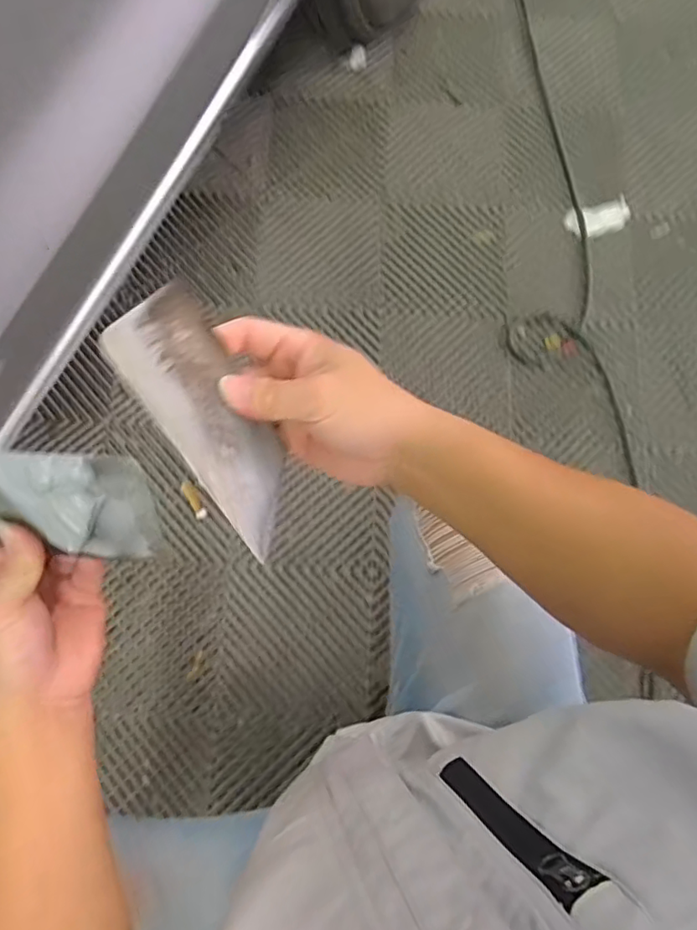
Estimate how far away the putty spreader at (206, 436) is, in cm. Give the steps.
Endpoints: (112, 322), (270, 550)
Real size ≈ 13.7 cm
Apparent size = √((270 - 112)² + (550 - 322)²) = 277 px
Focal length ≈ 580 px
Distance from the camera = focal length · real size / apparent size = 580 · 13.7 / 277 = 28.7 cm
